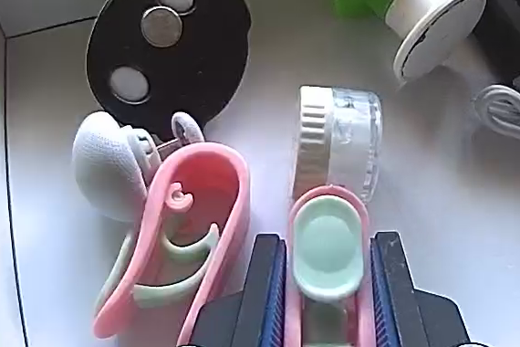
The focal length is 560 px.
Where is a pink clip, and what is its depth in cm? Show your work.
Location: (199, 189)
Edge pixels: (136, 230), (226, 269)
Span in the image = √((226 − 136)² + (269 − 230)²) = 98 px
Actual span ≈ 2.0 cm
Distance = focal length × actual span ÷ span in the image = 560 × 2.0 ÷ 98 = 11.4 cm
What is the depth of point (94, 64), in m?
0.132
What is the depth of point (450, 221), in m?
0.141
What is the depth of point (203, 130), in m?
0.146
